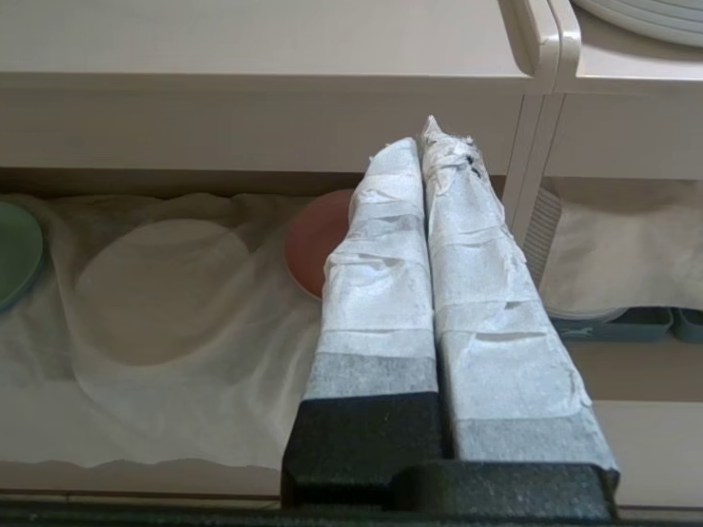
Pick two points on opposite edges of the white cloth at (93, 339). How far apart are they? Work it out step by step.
Real span ≈ 38.0 cm
Edges: (93, 465), (94, 197)
Span in the image = √((94 − 93)² + (465 − 197)²) = 268 px
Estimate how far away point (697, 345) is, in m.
0.82
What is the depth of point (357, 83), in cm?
43.0
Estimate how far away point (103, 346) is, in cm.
74.5
